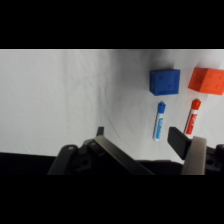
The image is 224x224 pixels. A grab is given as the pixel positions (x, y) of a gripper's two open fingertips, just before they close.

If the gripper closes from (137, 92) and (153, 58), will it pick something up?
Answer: No

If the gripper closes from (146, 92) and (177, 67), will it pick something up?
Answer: Yes

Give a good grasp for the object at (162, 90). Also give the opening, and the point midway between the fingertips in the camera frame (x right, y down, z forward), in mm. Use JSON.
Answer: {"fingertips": [[161, 63], [163, 98]], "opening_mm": 87, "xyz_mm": [128, -80, 308]}

